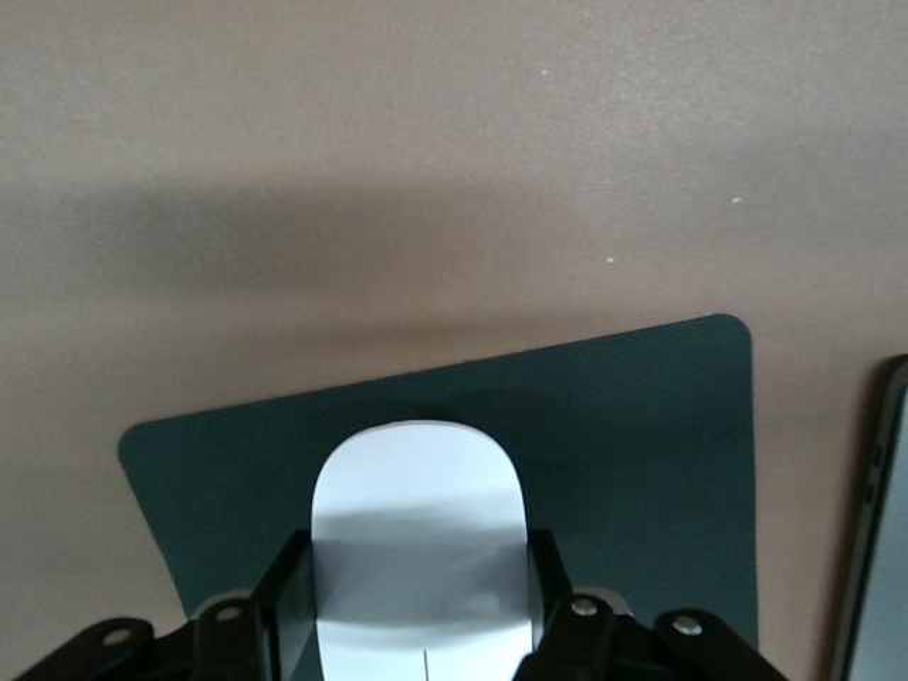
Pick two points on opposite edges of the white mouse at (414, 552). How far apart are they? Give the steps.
Real size ≈ 5.7 cm
Opposite edges: (314, 559), (526, 546)
Apparent size = √((526 − 314)² + (559 − 546)²) = 212 px
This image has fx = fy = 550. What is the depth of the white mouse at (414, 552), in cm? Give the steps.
Distance = focal length × real size ÷ apparent size = 550 × 5.7 ÷ 212 = 14.8 cm
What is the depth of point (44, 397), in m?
0.176
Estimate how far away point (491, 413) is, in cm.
18.2
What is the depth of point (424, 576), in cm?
14.6
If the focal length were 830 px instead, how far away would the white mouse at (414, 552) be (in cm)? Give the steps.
Distance = focal length × real size ÷ apparent size = 830 × 5.7 ÷ 212 = 22.3 cm
